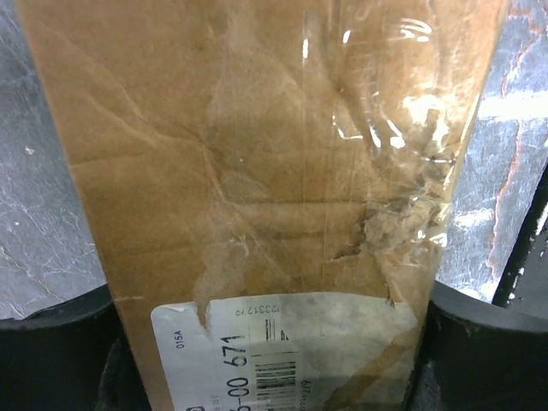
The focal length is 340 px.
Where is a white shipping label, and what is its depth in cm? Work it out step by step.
Position in the image: (271, 353)
Edges: (159, 351), (382, 351)
Span in the image = 382 - 159 = 223 px
Actual span ~ 5.3 cm
Distance = focal length * actual span / span in the image = 340 * 5.3 / 223 = 8.1 cm
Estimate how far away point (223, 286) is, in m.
0.07
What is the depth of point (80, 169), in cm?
6.2
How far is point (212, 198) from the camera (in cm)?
6.7
